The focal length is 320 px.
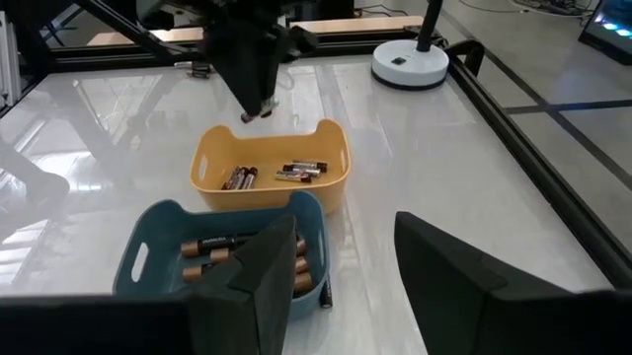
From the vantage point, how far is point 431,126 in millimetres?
447

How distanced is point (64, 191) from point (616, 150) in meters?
2.255

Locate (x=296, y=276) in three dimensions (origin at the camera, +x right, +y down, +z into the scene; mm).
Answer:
(-15, 86, 274)

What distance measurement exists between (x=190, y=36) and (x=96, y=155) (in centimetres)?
35.3

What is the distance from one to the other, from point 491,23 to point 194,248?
3490mm

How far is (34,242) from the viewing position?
12.86 inches

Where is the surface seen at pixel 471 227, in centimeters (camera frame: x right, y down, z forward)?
(16.1, 5.2, 32.6)

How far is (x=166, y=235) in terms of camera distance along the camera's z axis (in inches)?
11.45

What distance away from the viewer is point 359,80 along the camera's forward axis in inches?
21.44

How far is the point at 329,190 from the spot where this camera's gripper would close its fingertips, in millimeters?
192

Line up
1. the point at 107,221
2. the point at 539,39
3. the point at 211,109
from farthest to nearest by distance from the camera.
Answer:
1. the point at 539,39
2. the point at 211,109
3. the point at 107,221

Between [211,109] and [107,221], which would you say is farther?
[211,109]

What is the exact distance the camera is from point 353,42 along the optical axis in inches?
24.37

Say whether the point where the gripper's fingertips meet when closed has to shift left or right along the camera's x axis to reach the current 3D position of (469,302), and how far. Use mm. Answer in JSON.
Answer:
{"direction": "right", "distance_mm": 20}

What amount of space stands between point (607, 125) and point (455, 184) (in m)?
2.075

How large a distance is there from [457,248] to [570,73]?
2869 millimetres

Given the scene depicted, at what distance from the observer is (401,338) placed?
0.253 metres

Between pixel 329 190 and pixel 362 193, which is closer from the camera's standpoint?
pixel 329 190

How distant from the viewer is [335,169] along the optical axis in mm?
373

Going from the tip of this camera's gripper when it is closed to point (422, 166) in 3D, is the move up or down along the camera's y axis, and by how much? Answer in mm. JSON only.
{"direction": "up", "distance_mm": 31}

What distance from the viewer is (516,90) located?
2.078 meters

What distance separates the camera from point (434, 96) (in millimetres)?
503

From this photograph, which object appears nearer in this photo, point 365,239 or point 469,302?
point 469,302

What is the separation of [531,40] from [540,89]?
83.1cm

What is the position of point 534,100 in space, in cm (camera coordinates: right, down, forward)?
(138.1, -48.0, 198.9)

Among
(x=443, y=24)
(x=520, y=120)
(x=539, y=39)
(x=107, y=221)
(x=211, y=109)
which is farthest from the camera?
(x=443, y=24)

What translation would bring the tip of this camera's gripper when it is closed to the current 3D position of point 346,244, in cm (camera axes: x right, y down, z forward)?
(2.0, 4.8, 20.7)
